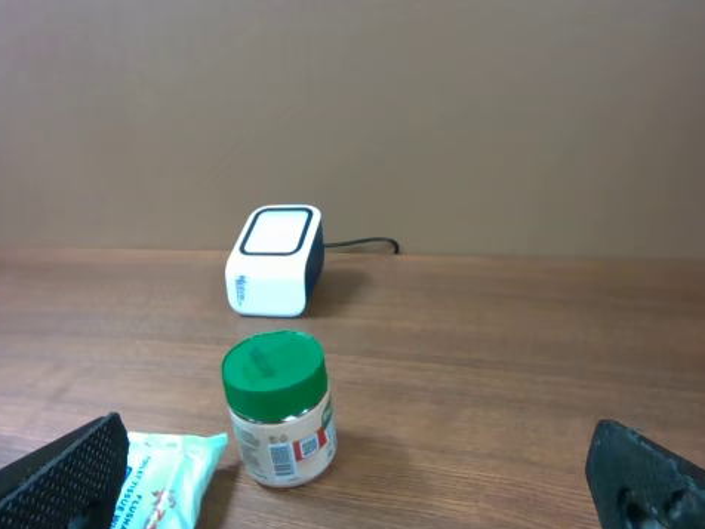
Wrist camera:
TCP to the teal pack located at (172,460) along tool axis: 15.5 centimetres
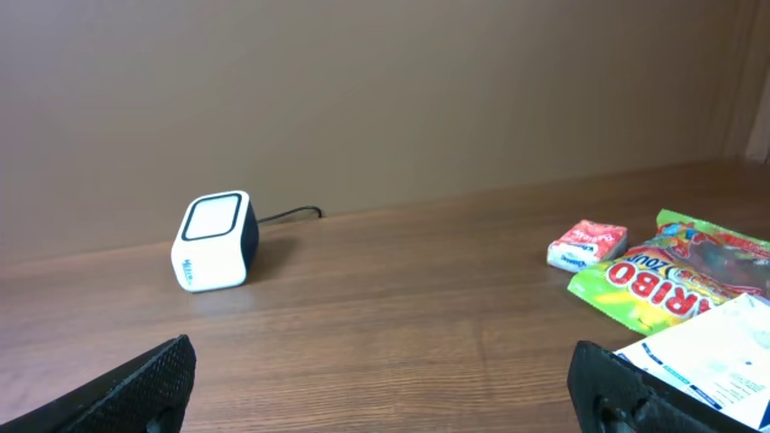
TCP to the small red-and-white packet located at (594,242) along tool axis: 29.1 centimetres
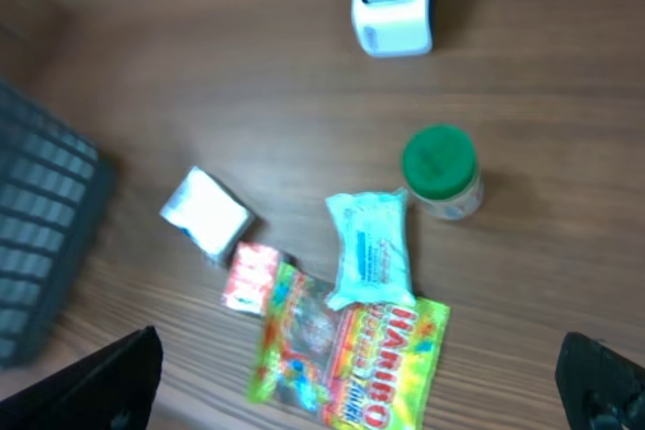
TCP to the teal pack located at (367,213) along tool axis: 31.8 centimetres
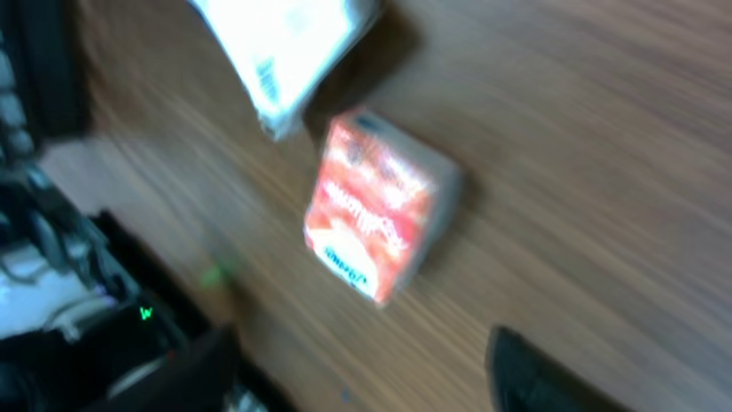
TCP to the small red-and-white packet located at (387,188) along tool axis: 6.5 centimetres
